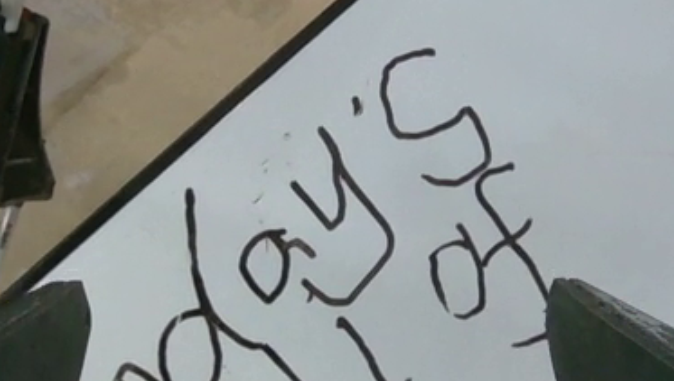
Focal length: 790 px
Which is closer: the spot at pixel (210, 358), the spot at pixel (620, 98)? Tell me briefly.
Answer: The spot at pixel (210, 358) is closest.
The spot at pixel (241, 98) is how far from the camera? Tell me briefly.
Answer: I'd estimate 297 mm.
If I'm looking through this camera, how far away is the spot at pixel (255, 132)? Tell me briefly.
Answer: It's about 295 mm away.
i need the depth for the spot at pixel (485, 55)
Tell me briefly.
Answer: The depth is 319 mm.
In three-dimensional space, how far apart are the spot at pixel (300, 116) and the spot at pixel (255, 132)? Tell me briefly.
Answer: roughly 19 mm
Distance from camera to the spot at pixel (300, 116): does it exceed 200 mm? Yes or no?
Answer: Yes
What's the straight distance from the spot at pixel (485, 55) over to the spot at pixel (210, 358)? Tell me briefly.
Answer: It's about 161 mm.
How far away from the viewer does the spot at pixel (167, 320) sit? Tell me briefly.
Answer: That's 285 mm.
